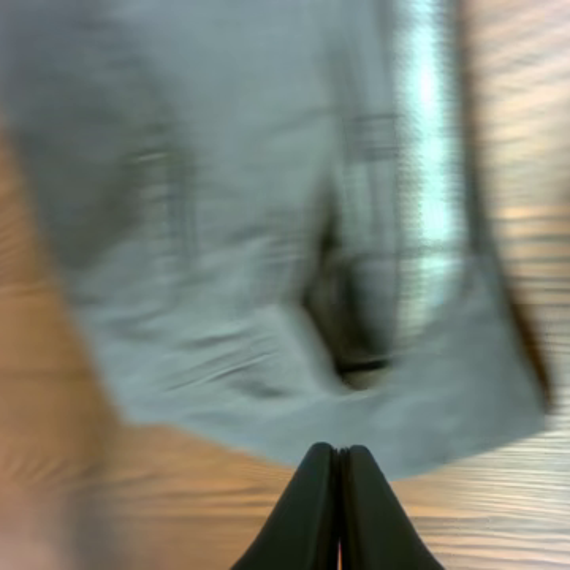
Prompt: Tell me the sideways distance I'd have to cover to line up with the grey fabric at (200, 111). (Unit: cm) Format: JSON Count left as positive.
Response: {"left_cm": 7.2}

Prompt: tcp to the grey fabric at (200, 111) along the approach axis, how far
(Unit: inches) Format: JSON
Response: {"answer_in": 8.0}

